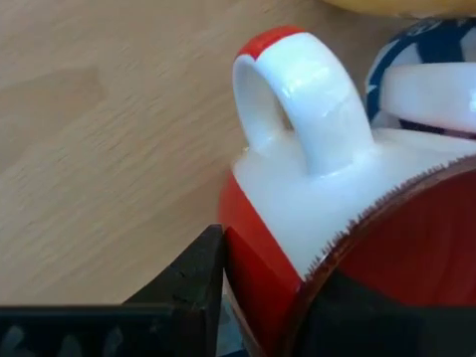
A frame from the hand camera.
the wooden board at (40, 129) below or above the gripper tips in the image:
above
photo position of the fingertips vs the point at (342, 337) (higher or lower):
higher
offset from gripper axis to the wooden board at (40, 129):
left by 8.0cm / up by 3.1cm
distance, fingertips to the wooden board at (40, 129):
9.2cm
